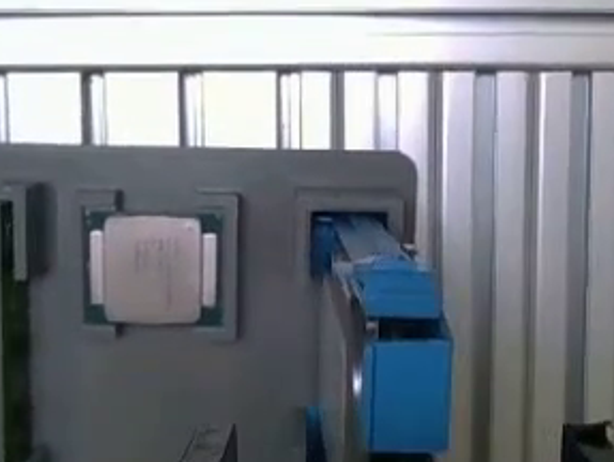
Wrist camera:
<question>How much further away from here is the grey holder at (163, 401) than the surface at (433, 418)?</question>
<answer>about 15.4 centimetres</answer>
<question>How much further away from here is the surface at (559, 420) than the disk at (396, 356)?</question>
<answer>about 16.4 centimetres</answer>
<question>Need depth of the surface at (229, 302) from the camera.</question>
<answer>about 33.4 centimetres</answer>
